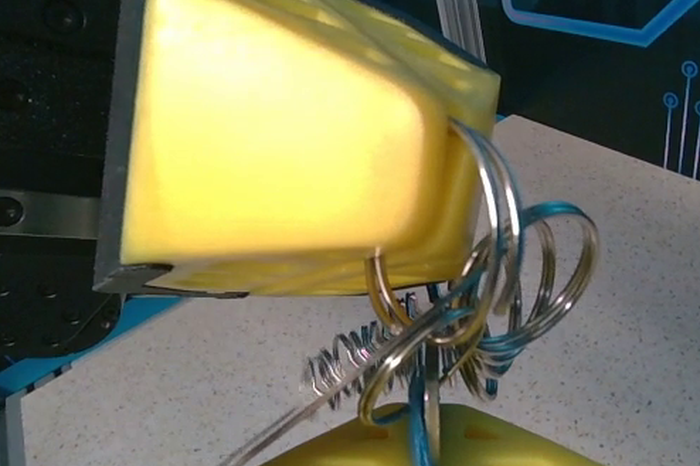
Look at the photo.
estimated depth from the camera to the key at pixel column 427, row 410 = 0.070 metres
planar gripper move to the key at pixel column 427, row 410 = left 0.000 metres and up 0.021 metres
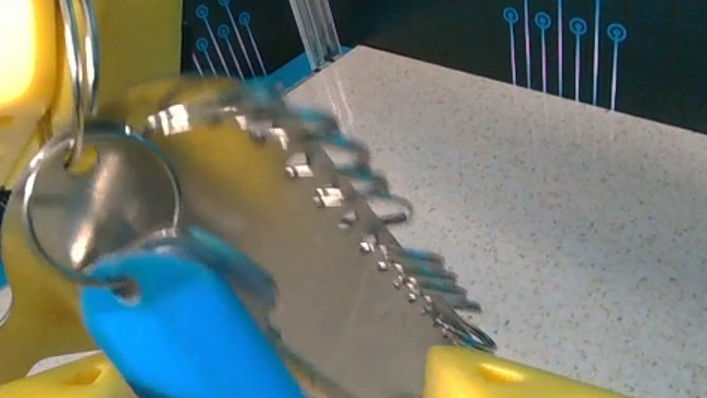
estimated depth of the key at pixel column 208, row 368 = 0.079 metres
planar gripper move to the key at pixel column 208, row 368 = left 0.011 metres and up 0.012 metres
